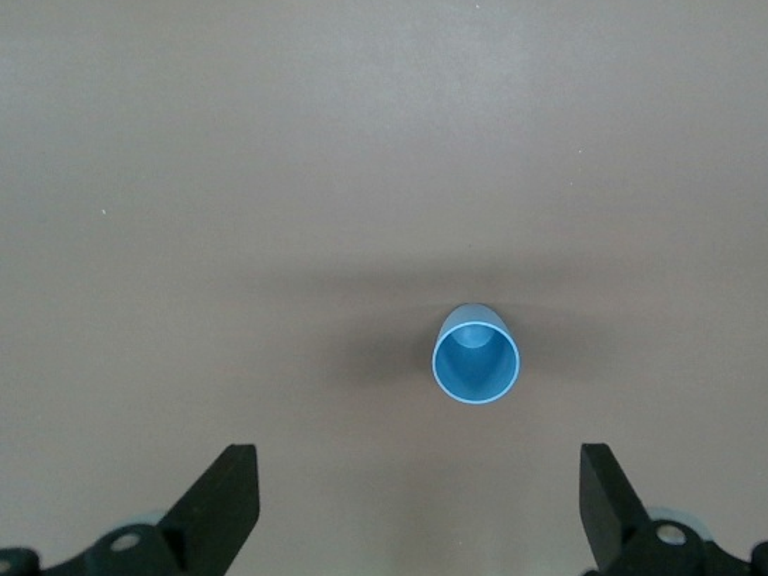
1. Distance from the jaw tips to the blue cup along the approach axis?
roughly 41.5 centimetres
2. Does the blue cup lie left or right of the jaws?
right
